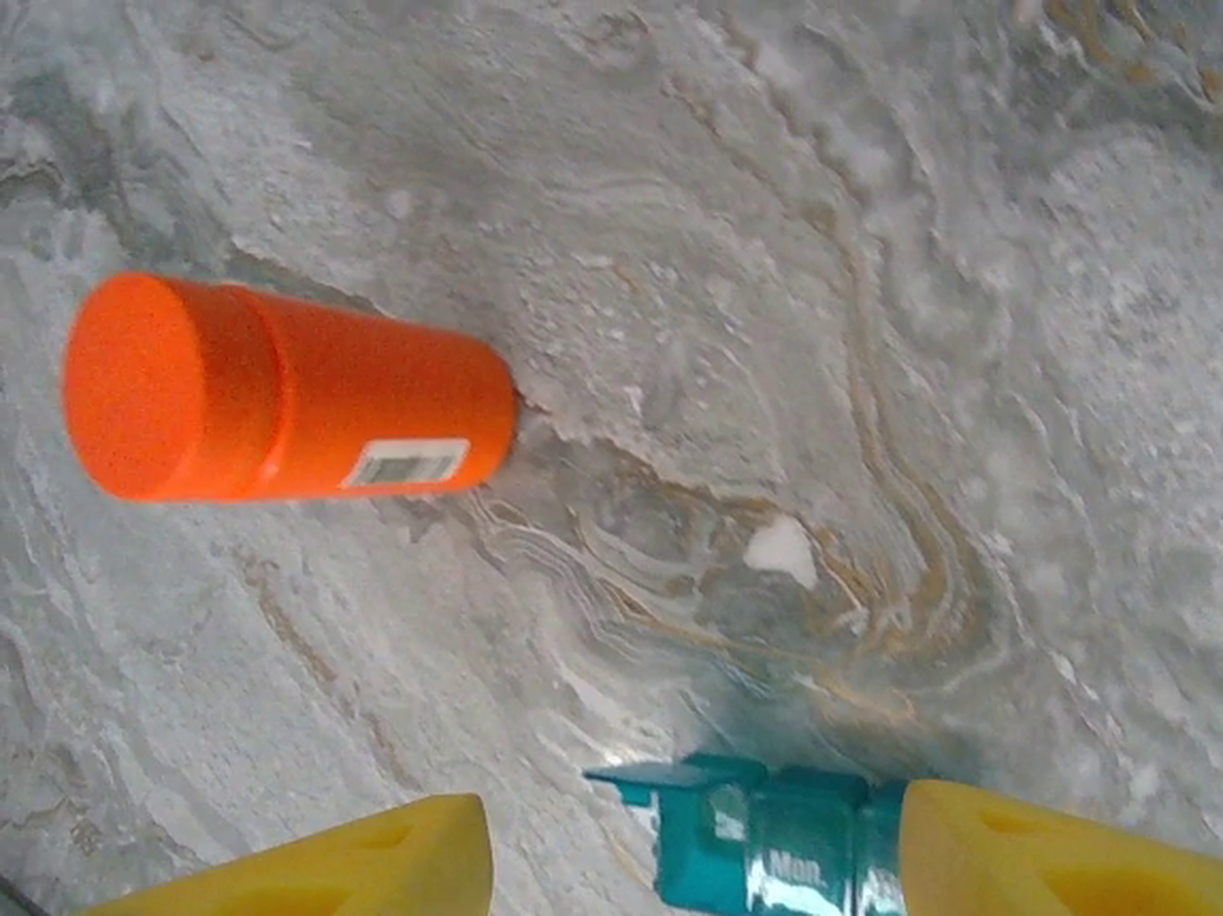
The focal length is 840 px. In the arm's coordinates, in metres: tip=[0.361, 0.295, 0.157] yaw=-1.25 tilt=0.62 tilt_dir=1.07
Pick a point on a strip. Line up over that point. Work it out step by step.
Strip: pixel (693, 842)
Where the gripper would land: (924, 641)
Error right in the picture ≈ -0.052 m
Error up in the picture ≈ -0.049 m
Picture right, in the arm's axes = (cos(yaw), sin(yaw)) = (cos(-1.25), sin(-1.25)) = (0.315, -0.949)
Picture up, in the arm's axes = (-sin(yaw), cos(yaw)) = (0.949, 0.315)
Move = error right * picture right + error up * picture up = -0.052 * (0.315, -0.949) + (-0.049) * (0.949, 0.315) = (-0.063, 0.034) m
Target = tip + move = (0.361, 0.295) + (-0.063, 0.034) = (0.298, 0.329) m
Length of the move = sqrt((-0.063)^2 + 0.034^2) = 0.072 m
Lined up before moving (within 0.02 m)? 0.072 >= 0.02, so no
